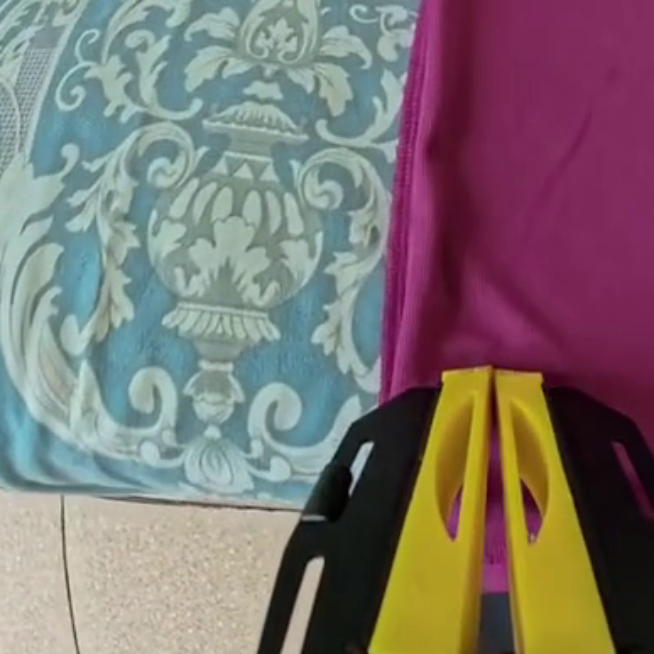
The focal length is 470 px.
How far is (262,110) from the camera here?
0.25 meters

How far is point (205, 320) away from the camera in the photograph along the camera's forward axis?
0.22m

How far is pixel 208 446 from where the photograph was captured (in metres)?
0.22

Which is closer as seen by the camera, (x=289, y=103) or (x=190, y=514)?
(x=289, y=103)

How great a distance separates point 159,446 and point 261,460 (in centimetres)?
4.8

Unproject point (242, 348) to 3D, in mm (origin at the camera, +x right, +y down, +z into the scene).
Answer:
(-39, 9, 222)

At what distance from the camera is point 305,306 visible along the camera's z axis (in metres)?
0.23

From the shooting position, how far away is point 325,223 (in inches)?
9.36

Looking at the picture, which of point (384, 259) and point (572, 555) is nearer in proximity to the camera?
point (572, 555)

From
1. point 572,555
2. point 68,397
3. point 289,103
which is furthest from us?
point 289,103

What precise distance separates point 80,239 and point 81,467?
110 millimetres

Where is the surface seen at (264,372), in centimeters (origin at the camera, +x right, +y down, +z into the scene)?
(-2.9, 2.0, 22.0)

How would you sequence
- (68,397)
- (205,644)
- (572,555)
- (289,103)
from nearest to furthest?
(572,555) < (68,397) < (289,103) < (205,644)

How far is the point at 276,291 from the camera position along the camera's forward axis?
9.02 inches

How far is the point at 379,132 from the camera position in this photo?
25.1 centimetres

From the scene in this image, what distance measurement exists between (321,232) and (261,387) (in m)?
0.08

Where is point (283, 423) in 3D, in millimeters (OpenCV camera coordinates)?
(-21, 42, 217)

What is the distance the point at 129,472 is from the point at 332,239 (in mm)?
153

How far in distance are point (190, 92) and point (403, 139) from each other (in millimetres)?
120

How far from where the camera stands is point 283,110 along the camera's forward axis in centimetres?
25.1

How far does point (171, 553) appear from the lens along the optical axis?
805 mm

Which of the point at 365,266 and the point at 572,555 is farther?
the point at 365,266

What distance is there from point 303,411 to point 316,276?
0.06 m
